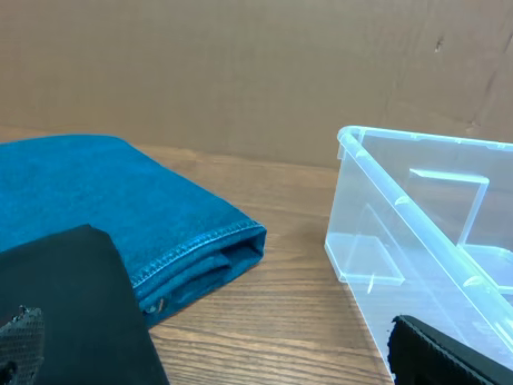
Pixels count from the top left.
The lateral offset of the container located at column 437, row 268 from the gripper fingertips is five inches right.
The gripper's remaining advance to be level with the black cloth located at column 59, row 274 is four inches.
The black cloth located at column 59, row 274 is positioned to the gripper's left.
